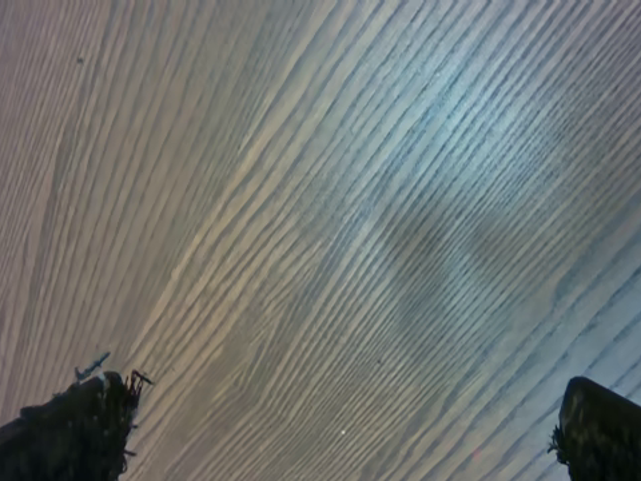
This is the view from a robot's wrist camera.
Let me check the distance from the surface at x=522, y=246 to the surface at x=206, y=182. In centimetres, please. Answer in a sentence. distance from the surface at x=522, y=246 to the surface at x=206, y=182 is roughly 17.5 cm
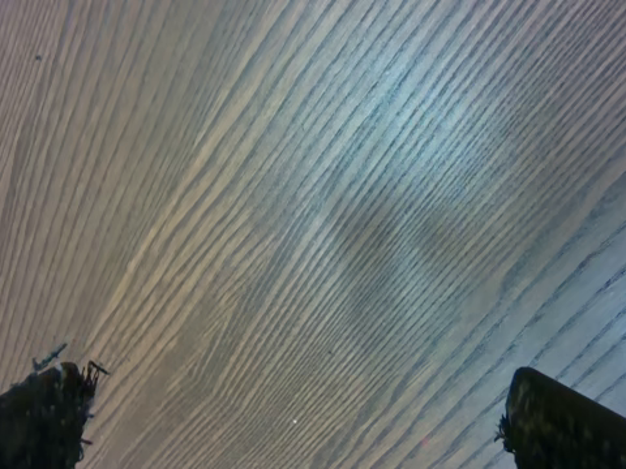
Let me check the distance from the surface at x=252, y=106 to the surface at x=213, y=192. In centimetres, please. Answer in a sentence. distance from the surface at x=252, y=106 to the surface at x=213, y=192 is roughly 5.3 cm
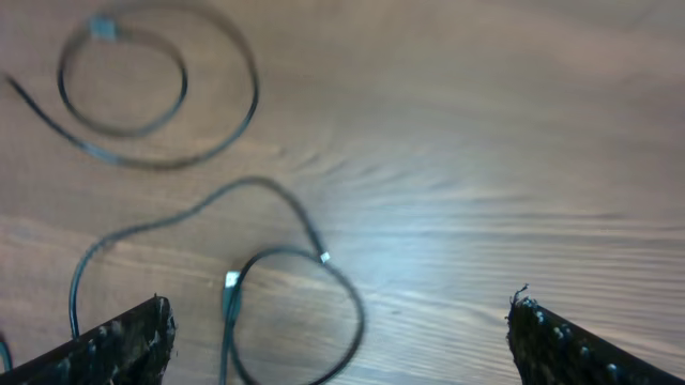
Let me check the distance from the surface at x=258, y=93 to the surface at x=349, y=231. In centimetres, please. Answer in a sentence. distance from the surface at x=258, y=93 to the surface at x=349, y=231 is roughly 17.4 cm
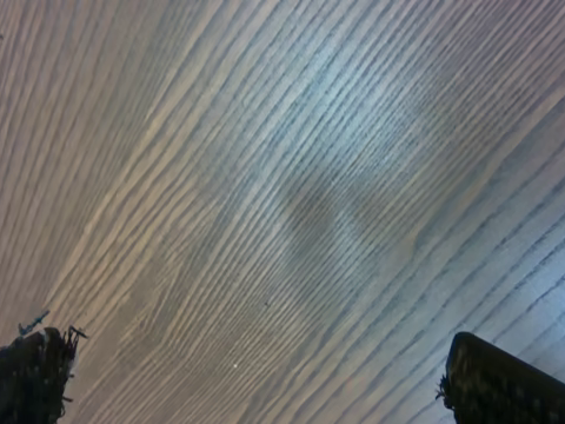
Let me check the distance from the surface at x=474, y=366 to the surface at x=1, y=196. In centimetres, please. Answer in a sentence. distance from the surface at x=474, y=366 to the surface at x=1, y=196 is roughly 33.1 cm
